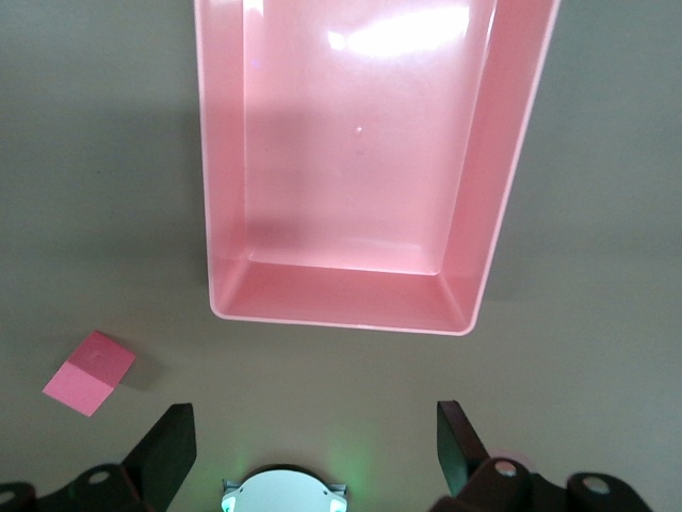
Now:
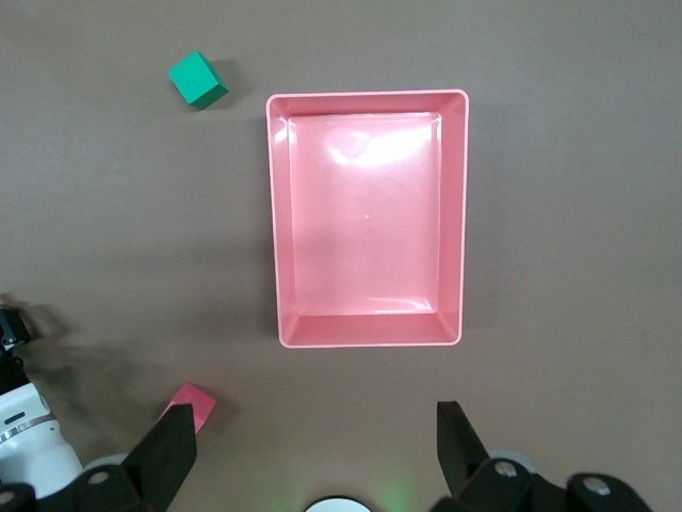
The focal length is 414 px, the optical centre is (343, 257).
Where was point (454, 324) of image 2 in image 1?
[465, 305]
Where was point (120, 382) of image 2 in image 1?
[0, 323]
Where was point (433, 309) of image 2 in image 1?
[435, 270]
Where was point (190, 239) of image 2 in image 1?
[84, 134]
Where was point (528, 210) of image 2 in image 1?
[595, 147]
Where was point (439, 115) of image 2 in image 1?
out of view
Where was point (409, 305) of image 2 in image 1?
[405, 261]
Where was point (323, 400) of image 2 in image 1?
[275, 366]
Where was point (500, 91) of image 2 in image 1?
out of view
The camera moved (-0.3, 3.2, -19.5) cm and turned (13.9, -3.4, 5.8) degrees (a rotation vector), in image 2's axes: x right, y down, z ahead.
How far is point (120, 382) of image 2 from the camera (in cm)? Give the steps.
Same point in image 1: (0, 323)
Lens distortion: small
Without the rotation = (0, 323) rotated by (-13.9, 3.4, -5.8) degrees = (28, 462)
Disparity in x = 28 - 120 = -92 px
Pixels from centre = 28 - 343 = -315 px
Depth = (focal length * move right - pixels from centre * move ahead) / disparity = (414 * (-0.3) - (-315) * (-19.5)) / (-92) = (-124.2 - 6142.5) / (-92) = -6266.7 / (-92) = 68.1 cm
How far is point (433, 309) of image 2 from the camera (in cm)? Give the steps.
Same point in image 1: (435, 270)
Lens distortion: small
Without the rotation = (435, 270) rotated by (-13.9, 3.4, -5.8) degrees = (471, 363)
Disparity in y = 363 - 309 = 54 px
Pixels from centre = 363 - 257 = 106 px
Depth = (focal length * move down - pixels from centre * move ahead) / disparity = (414 * 3.2 - 106 * (-19.5)) / 54 = (1324.8 - (-2067)) / 54 = 3391.8 / 54 = 62.8 cm
